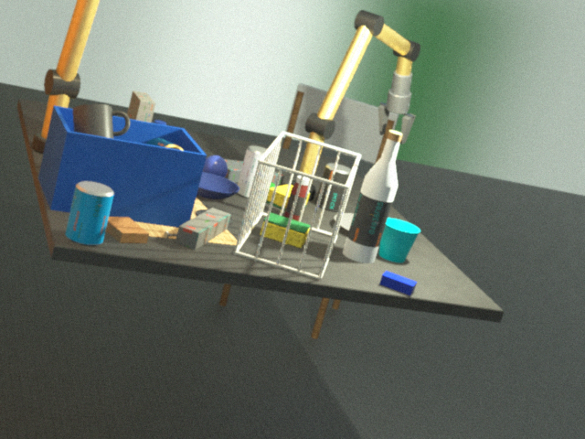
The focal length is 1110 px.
Given 2 m, is point (65, 101) nearer the camera than that?
No.
Given 3.6 m, is the ball @ (216, 165) nearer the camera than that?
Yes.
Given 3 m, is point (263, 271) nearer the camera than that?
Yes.
Given 5 m, is the mug @ (97, 120) nearer the camera than that?
Yes.
Given 2 m, is the bowl @ (216, 187) nearer the camera than that?
No.
Given 3 m, is the can @ (89, 213) nearer the camera than that?
Yes.
Give me the range from the camera to point (312, 196). (Unit: meters)
2.87
For this image, is the camera closer to point (58, 139) or not, when compared with point (237, 383)?
Yes.
